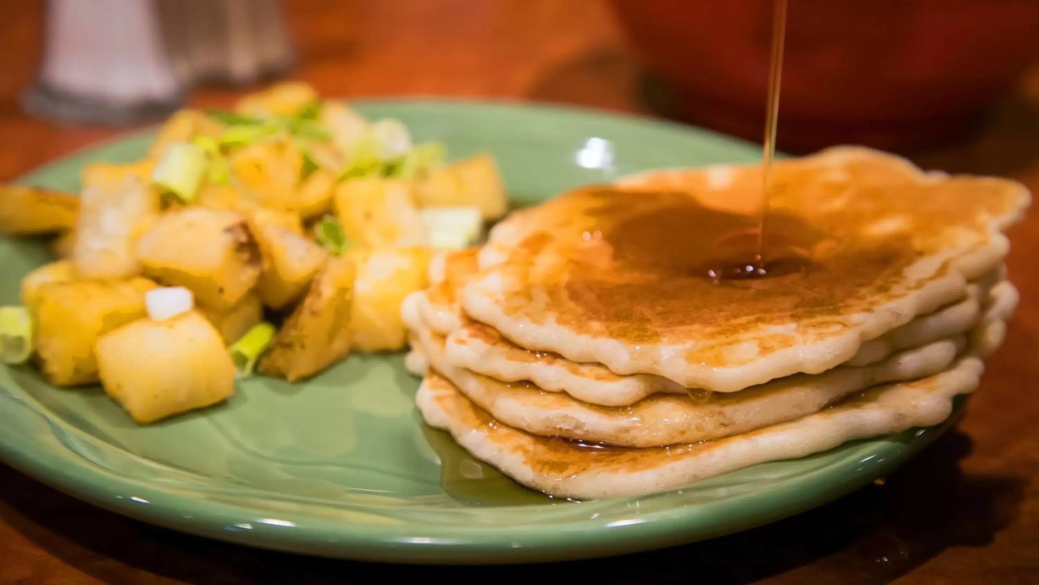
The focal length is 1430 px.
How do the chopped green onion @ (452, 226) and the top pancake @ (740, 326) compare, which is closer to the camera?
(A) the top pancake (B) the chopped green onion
A
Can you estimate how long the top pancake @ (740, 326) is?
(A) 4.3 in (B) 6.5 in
A
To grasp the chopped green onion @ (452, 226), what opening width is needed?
0.5 in
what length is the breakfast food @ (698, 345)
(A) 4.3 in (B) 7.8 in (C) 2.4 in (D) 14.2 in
A
